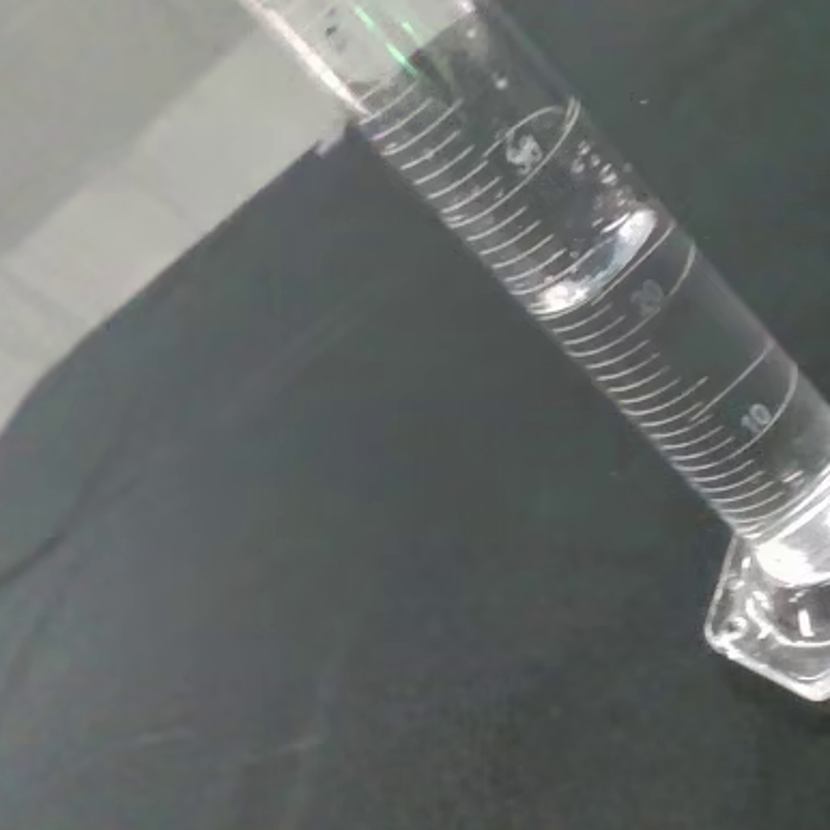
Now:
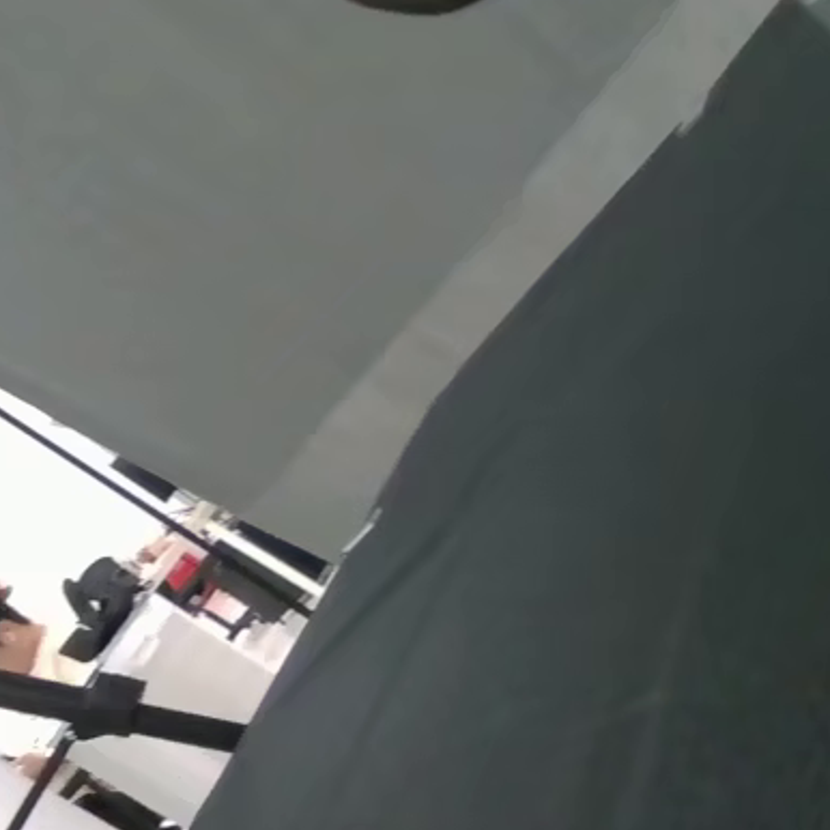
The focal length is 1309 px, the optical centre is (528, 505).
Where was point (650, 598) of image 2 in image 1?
[303, 642]
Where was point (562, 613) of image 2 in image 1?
[211, 643]
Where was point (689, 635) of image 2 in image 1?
[342, 683]
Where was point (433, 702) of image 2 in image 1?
[67, 715]
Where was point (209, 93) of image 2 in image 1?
out of view
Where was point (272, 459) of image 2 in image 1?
out of view
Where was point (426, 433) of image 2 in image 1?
[35, 411]
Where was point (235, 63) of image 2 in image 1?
out of view
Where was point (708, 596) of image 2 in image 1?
[359, 649]
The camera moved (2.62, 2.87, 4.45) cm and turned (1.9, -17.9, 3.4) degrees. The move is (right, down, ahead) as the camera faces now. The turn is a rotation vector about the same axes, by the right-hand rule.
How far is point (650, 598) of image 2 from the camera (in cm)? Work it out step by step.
In image 1: (303, 642)
Lens distortion: small
Without the rotation = (303, 642) rotated by (-1.9, 17.9, -3.4) degrees = (725, 687)
Disparity in y = 687 - 598 = 89 px
Pixels from centre = 687 - 505 = 182 px
Depth = (focal length × move down - pixels from centre × move ahead) / disparity = (1309 × 2.87 - 182 × 4.45) / 89 = (3756.83 - 809.9) / 89 = 2946.93 / 89 = 33.1 cm
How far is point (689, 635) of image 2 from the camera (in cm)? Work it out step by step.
In image 1: (342, 683)
Lens distortion: small
Without the rotation = (342, 683) rotated by (-1.9, 17.9, -3.4) degrees = (767, 728)
Disparity in y = 728 - 635 = 93 px
Pixels from centre = 728 - 505 = 223 px
Depth = (focal length × move down - pixels from centre × move ahead) / disparity = (1309 × 2.87 - 223 × 4.45) / 93 = (3756.83 - 992.35) / 93 = 2764.48 / 93 = 29.7 cm
